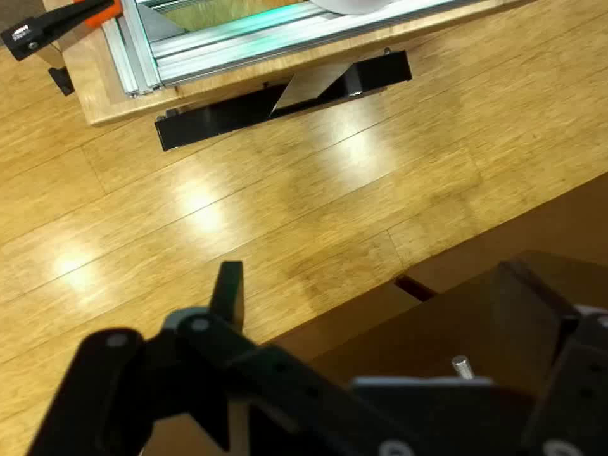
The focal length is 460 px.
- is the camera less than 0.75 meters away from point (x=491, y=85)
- no
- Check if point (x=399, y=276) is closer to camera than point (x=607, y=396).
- no
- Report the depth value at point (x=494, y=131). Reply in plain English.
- 1.30 meters from the camera.
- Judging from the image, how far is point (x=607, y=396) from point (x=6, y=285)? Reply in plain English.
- Roughly 1.31 meters in a straight line.
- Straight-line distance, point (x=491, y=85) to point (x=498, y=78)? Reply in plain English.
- Estimated: 0.03 meters.
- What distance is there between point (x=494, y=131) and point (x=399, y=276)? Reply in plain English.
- Roughly 0.47 meters in a straight line.
